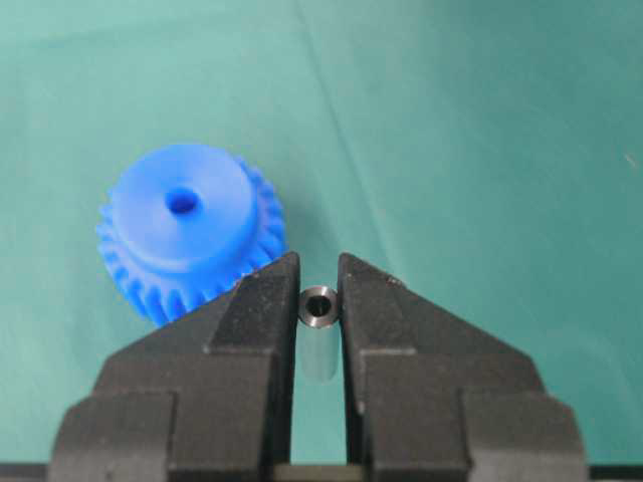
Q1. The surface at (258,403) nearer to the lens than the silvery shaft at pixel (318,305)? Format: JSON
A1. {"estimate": true}

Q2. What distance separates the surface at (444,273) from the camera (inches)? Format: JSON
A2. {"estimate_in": 11.9}

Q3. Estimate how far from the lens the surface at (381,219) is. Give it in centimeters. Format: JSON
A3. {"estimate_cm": 31.8}

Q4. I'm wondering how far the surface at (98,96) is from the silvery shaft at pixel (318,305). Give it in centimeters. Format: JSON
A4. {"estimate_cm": 26.1}

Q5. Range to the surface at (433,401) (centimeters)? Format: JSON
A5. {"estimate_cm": 8.3}

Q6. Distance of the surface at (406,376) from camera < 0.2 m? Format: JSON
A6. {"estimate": true}

